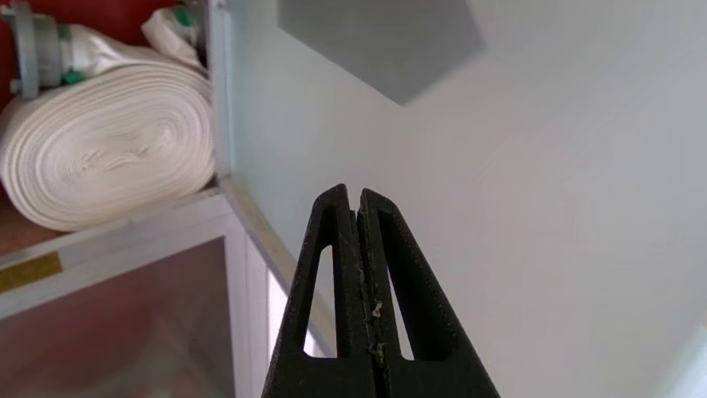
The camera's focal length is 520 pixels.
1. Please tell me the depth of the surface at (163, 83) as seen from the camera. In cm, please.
The camera is 65.5 cm from the surface at (163, 83).
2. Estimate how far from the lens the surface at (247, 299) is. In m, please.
It's 0.886 m away.
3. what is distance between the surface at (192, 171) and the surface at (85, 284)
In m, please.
0.210 m or so.
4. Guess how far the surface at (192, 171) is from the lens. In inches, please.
Close to 28.8 in.
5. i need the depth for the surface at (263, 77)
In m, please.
About 0.565 m.
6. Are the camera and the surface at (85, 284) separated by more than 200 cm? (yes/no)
No.
